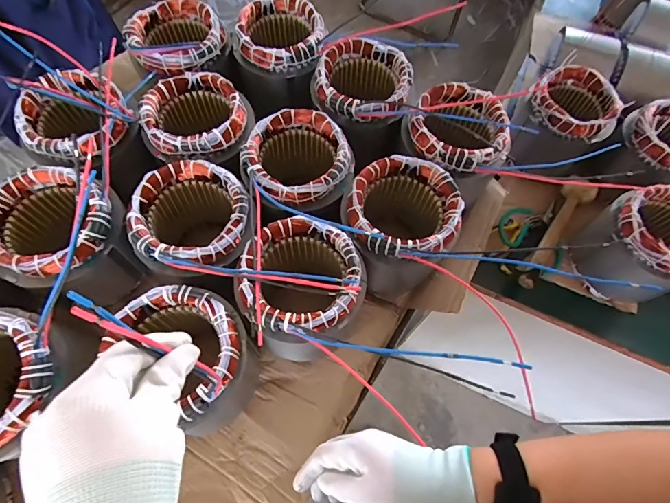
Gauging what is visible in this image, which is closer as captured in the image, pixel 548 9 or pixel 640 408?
pixel 640 408

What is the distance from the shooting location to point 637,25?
0.898 m

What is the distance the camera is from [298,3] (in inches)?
25.09

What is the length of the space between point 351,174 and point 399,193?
0.075 m

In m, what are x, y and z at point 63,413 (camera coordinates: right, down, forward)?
(-0.139, 0.083, 0.201)

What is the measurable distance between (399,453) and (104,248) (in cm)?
40.4

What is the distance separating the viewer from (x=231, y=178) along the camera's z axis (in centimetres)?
49.6

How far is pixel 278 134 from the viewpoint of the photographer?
1.870 feet

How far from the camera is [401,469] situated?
0.354 m

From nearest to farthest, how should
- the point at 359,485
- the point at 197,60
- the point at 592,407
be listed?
the point at 359,485 → the point at 197,60 → the point at 592,407

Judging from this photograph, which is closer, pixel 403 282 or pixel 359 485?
pixel 359 485

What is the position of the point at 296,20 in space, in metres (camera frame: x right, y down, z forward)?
(-0.065, -0.386, 0.660)

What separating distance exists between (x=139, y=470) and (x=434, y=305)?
1.490 ft

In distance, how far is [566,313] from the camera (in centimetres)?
74.7

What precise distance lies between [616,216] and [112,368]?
0.697m

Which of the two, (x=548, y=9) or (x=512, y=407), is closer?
(x=548, y=9)

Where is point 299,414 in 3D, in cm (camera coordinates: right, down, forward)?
(-4.6, 21.4, 51.7)

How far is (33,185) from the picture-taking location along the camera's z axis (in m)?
0.489

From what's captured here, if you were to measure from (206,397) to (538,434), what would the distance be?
4.395ft

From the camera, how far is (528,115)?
0.702 metres

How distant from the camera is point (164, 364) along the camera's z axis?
25.8 centimetres

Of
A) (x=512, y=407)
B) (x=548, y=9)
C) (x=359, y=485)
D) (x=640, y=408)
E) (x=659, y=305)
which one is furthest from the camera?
(x=512, y=407)

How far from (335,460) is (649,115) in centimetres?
74.8
